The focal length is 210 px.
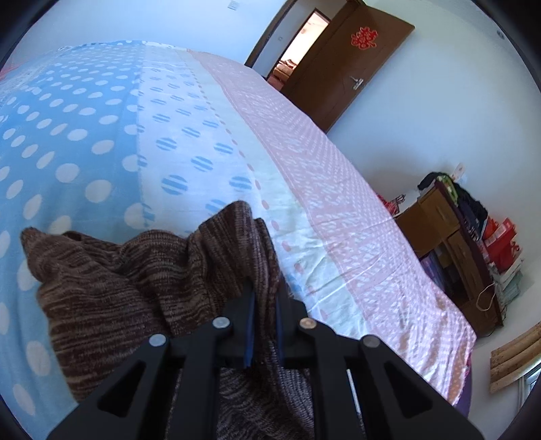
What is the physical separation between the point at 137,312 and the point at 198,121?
0.311m

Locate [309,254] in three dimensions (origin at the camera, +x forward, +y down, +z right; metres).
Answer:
(0.262, 0.031, 0.059)

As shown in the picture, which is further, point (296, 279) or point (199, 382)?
point (296, 279)

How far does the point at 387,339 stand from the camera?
0.782ft

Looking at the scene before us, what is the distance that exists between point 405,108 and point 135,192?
2.164 m

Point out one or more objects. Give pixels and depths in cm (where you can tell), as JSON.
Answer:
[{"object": "brown knitted garment", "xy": [142, 271], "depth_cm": 12.8}, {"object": "bedsheet", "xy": [101, 135], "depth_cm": 18.8}, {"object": "open brown door", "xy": [342, 68], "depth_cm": 160.8}, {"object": "wooden cabinet", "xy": [447, 237]}]

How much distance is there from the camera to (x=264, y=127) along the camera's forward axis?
41.9cm

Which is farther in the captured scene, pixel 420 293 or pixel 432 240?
pixel 432 240

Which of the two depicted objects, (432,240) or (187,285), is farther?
(432,240)

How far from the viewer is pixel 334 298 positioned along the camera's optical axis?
0.238 meters

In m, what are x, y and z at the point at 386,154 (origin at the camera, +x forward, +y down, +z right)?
(1.624, -0.726, 1.168)

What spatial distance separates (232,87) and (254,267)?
59.8 centimetres

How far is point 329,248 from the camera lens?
289 mm

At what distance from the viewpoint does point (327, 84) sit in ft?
5.938

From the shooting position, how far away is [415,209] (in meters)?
1.071

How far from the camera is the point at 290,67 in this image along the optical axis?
3.343 m

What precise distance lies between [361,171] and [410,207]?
2.912 ft

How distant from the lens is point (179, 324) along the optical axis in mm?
123
